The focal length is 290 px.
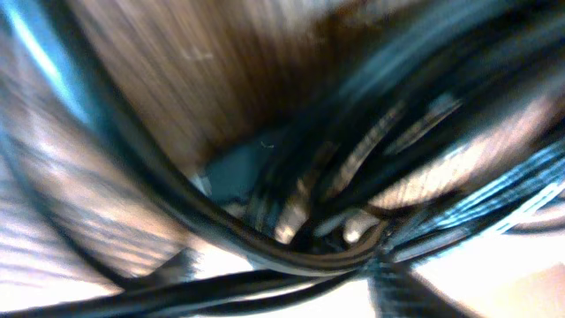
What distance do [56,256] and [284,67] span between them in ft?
0.259

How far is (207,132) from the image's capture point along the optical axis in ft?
0.197

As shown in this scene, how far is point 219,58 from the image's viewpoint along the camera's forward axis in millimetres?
48

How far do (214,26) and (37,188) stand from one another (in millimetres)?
48

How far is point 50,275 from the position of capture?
0.275 ft

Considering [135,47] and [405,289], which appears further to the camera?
[405,289]

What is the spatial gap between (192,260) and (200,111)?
54 millimetres

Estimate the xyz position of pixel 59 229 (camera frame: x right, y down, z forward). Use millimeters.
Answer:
(-54, 17, 68)

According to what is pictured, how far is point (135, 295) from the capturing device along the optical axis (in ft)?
0.199

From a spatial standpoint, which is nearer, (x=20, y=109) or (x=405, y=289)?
(x=20, y=109)

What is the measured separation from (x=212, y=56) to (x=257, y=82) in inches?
0.40

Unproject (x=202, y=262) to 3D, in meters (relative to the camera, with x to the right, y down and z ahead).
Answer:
(-0.028, 0.036, 0.098)

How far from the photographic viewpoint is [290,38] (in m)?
0.050

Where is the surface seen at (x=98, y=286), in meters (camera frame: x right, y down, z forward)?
(-0.063, 0.044, 0.097)

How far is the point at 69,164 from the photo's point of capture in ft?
0.178

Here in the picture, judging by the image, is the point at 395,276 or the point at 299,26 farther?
the point at 395,276

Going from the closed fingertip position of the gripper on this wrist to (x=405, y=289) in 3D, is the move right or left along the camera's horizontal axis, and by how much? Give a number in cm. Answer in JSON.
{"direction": "right", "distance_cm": 2.9}

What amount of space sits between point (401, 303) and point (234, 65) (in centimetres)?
6.1

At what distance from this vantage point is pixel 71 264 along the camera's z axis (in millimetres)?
82

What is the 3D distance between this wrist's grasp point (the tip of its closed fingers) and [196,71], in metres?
0.069

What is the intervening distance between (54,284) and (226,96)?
0.281 feet

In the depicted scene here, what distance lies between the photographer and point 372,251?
0.336ft

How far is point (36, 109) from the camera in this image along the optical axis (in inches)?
1.76

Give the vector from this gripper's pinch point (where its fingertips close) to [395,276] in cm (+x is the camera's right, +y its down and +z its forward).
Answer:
(2.9, -0.4, -2.4)
